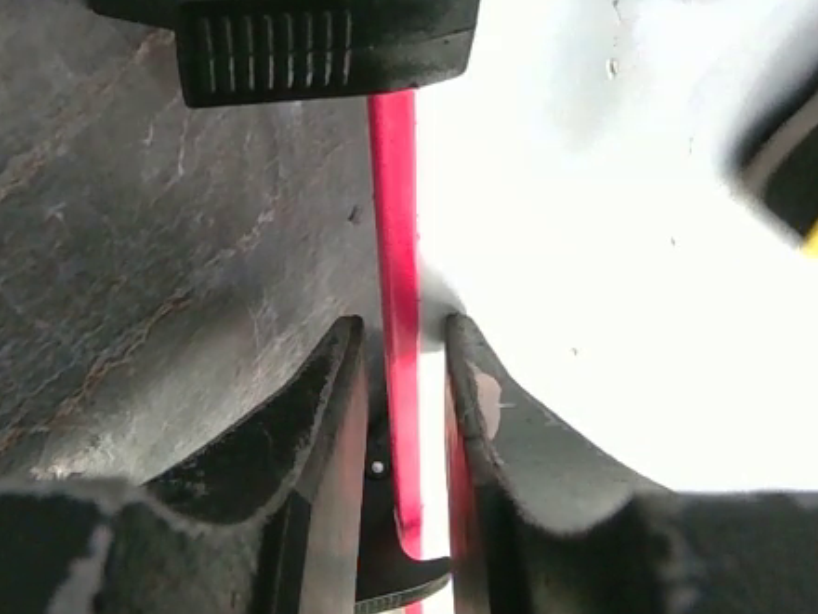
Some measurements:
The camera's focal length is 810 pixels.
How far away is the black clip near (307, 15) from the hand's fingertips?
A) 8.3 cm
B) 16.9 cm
A
